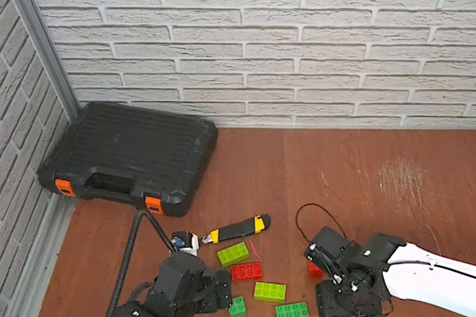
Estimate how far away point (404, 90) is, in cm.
118.6
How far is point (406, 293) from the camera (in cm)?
58.2
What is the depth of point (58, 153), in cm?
106.8
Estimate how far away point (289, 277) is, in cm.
95.2
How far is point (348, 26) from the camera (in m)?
1.041
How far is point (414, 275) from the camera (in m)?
0.562
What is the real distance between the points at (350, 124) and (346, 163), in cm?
15.8
